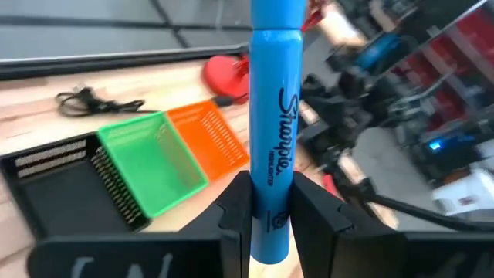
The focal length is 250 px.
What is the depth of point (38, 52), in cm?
130.3
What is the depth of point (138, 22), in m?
1.842
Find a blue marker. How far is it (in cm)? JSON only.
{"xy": [276, 15], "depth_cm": 7.1}
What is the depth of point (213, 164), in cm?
51.0
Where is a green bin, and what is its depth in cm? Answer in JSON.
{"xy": [153, 159], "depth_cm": 44.1}
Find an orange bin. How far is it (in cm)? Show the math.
Location: (199, 123)
Edge pixels: (189, 105), (231, 171)
Span in the image = √((231 − 189)² + (171 − 105)²) = 78 px
True span ≈ 15.8 cm
Distance = focal length × true span ÷ span in the image = 250 × 15.8 ÷ 78 = 50.6 cm
